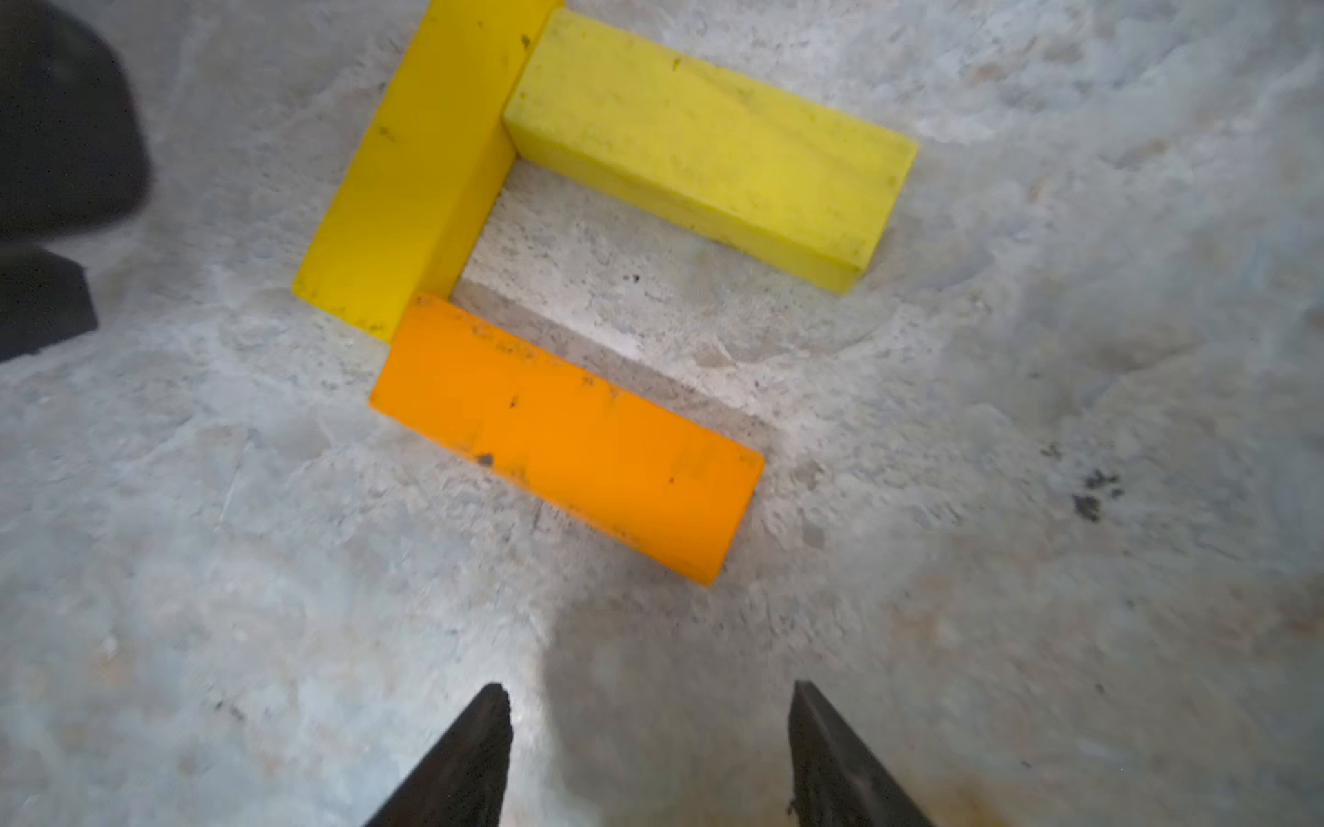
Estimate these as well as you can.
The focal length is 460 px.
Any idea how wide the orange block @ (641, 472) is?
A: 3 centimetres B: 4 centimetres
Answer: A
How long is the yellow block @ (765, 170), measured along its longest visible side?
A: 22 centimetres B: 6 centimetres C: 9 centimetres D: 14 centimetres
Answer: C
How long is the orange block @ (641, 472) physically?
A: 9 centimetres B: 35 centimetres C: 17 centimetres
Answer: A
